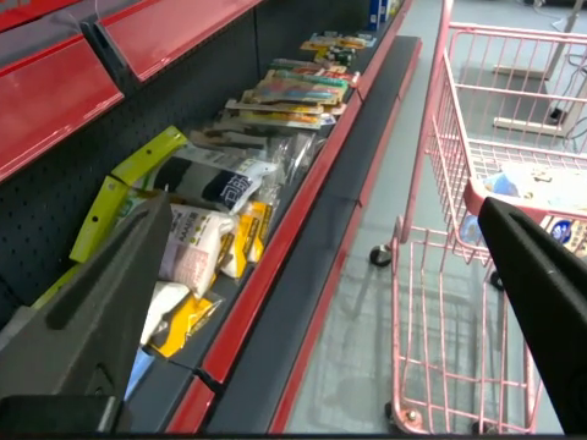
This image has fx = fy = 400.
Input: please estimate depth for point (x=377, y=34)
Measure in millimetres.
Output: 1391 millimetres
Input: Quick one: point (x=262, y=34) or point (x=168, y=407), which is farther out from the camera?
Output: Point (x=262, y=34)
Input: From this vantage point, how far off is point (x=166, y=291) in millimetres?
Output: 553 millimetres
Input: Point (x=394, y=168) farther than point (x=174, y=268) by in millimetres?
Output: 1081 millimetres
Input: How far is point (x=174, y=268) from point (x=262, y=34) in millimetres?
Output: 835 millimetres
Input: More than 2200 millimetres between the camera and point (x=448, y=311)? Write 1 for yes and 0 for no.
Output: 0
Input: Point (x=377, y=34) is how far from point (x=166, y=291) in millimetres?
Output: 1204 millimetres
